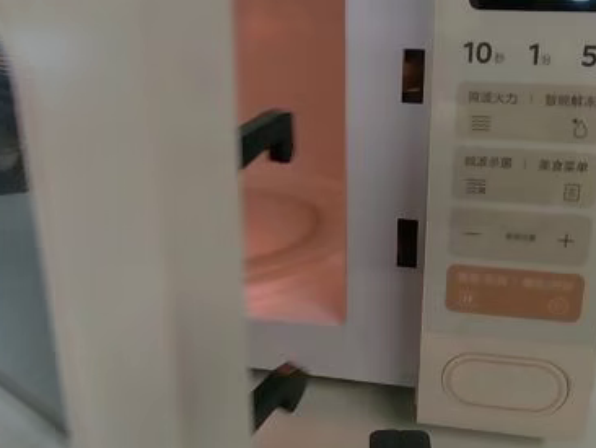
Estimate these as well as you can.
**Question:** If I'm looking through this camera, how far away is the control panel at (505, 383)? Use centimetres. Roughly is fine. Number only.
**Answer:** 29

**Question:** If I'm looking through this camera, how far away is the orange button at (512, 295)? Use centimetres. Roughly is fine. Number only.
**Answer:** 27

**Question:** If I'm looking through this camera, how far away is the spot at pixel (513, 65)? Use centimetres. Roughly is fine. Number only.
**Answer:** 24

